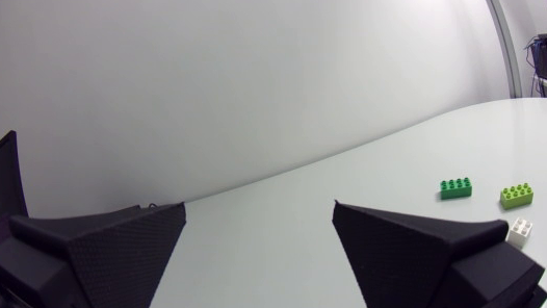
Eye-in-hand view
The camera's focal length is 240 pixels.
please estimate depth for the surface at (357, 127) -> Approx. 797 mm
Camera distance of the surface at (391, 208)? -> Approx. 388 mm
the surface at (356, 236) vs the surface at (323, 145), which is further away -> The surface at (323, 145)
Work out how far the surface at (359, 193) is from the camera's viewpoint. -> Approx. 489 mm
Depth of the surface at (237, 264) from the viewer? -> Approx. 381 mm
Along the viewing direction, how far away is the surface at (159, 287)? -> Approx. 350 mm
